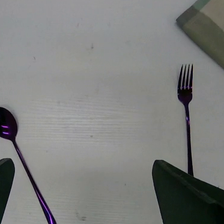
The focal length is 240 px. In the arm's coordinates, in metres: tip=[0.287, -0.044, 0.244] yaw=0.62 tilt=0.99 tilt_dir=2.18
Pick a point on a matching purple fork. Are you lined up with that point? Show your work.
Matching purple fork: pixel (187, 118)
Where the gripper would land if it went straight down: (85, 162)
Gap right in the image ≈ 0.160 m
Gap up in the image ≈ 0.070 m
Image right, in the arm's axes = (cos(yaw), sin(yaw)) = (cos(0.62), sin(0.62)) = (0.814, 0.581)
Image up, in the arm's axes = (-sin(yaw), cos(yaw)) = (-0.581, 0.814)
Move = gap right * image right + gap up * image up = 0.160 * (0.814, 0.581) + 0.070 * (-0.581, 0.814) = (0.090, 0.150) m
New position = tip + move = (0.287, -0.044) + (0.090, 0.150) = (0.377, 0.106) m
Distance to move = sqrt(0.090^2 + 0.150^2) = 0.175 m
Lined up (within 0.02 m)? 0.175 >= 0.02, so no
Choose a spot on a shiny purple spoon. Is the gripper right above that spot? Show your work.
Shiny purple spoon: pixel (22, 160)
Where the gripper would land if it went straight down: (85, 162)
Gap right in the image ≈ -0.100 m
Gap up in the image ≈ 0.003 m
Image right, in the arm's axes = (cos(yaw), sin(yaw)) = (cos(0.62), sin(0.62)) = (0.814, 0.581)
Image up, in the arm's axes = (-sin(yaw), cos(yaw)) = (-0.581, 0.814)
Move = gap right * image right + gap up * image up = -0.100 * (0.814, 0.581) + 0.003 * (-0.581, 0.814) = (-0.083, -0.056) m
New position = tip + move = (0.287, -0.044) + (-0.083, -0.056) = (0.204, -0.100) m
Distance to move = sqrt((-0.083)^2 + (-0.056)^2) = 0.100 m
Lined up (within 0.02 m)? 0.100 >= 0.02, so no
